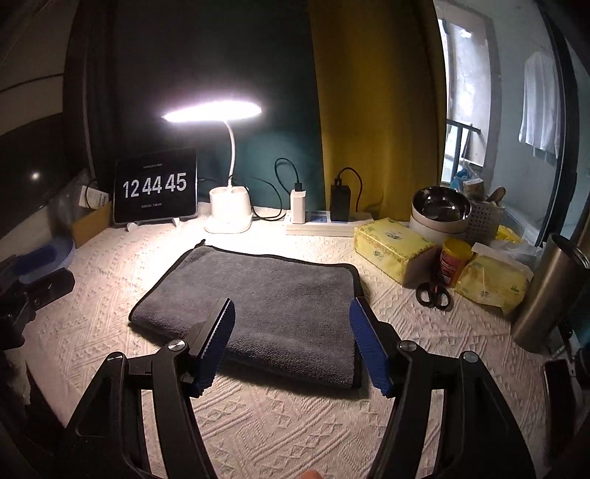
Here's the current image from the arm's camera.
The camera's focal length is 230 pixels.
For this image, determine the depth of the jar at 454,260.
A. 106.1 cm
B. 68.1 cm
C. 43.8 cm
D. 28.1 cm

D.

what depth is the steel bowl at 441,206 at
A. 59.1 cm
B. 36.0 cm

B.

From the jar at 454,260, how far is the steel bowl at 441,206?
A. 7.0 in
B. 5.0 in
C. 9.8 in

B.

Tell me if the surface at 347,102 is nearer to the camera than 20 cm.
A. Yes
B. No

B.

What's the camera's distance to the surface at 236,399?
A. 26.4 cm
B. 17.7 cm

B.

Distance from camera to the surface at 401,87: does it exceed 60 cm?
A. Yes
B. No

B.

